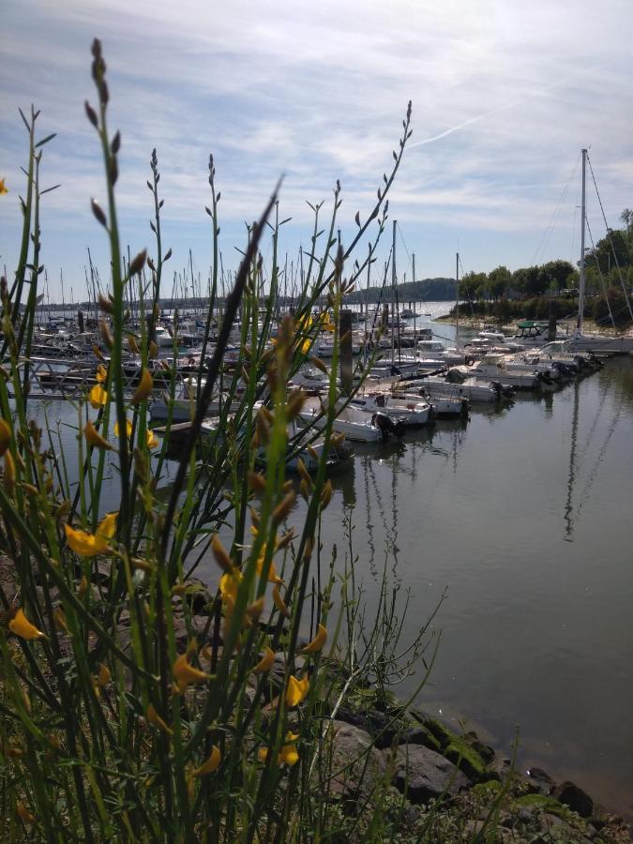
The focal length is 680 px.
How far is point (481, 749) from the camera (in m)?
6.012
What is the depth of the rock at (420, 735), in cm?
582.8
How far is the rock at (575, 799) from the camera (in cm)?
527.7
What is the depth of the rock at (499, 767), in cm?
573.8
